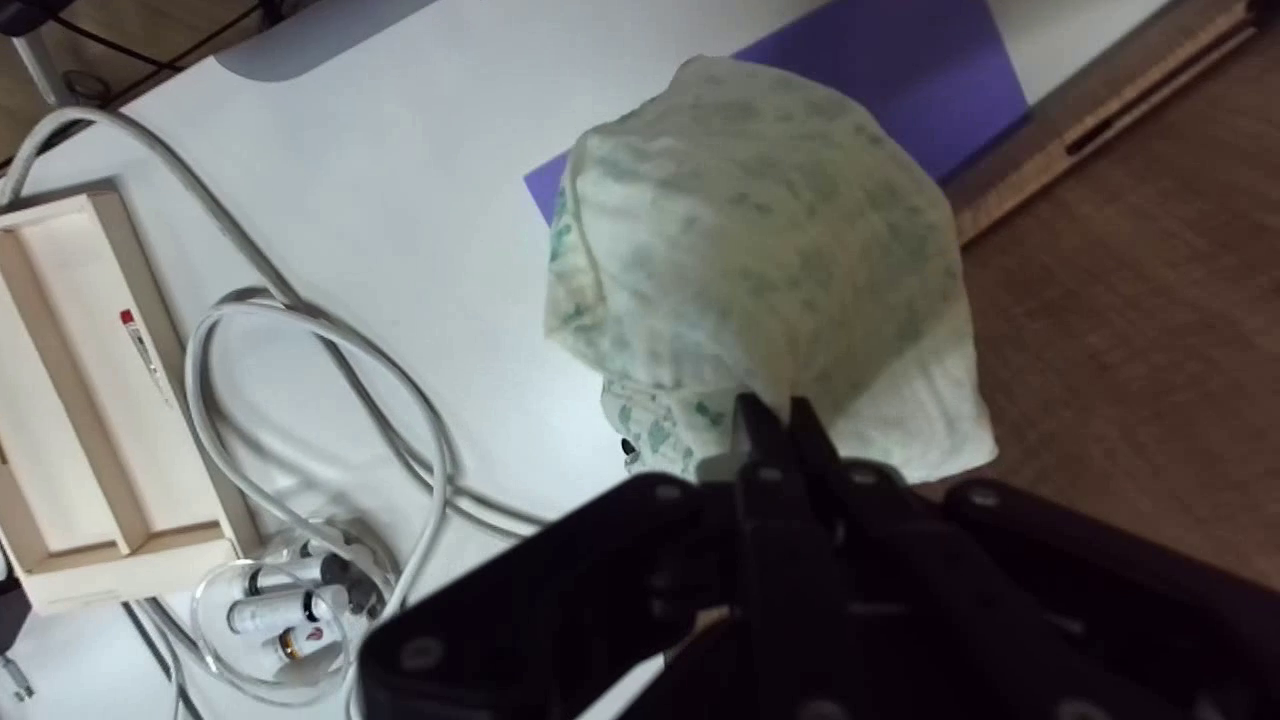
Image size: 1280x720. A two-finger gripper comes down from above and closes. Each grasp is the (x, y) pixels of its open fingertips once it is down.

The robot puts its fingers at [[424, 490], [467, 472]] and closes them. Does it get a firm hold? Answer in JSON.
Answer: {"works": true}

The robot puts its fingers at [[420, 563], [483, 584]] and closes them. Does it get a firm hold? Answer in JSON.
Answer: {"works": false, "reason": "finger_hits_object"}

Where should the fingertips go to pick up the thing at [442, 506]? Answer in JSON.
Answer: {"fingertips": [[419, 503], [524, 534]]}

